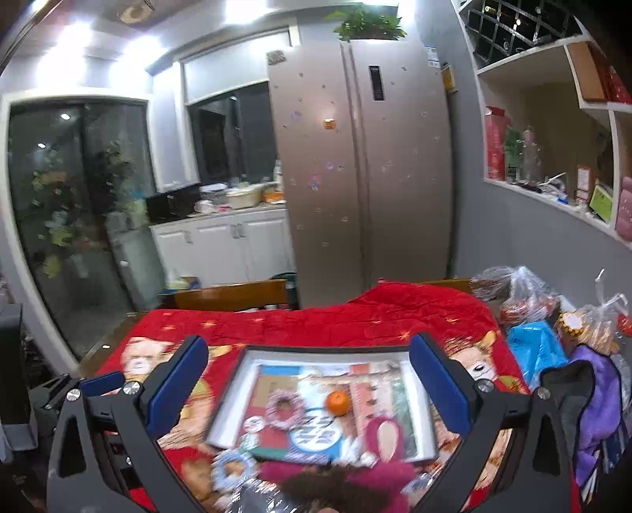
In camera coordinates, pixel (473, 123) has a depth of 78 centimeters.
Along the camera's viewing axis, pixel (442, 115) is 91 centimeters out.
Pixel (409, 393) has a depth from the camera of 32 centimeters.
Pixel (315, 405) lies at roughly 33 centimeters from the camera.
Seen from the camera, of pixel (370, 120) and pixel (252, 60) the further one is pixel (252, 60).
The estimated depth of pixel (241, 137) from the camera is 191 centimeters.
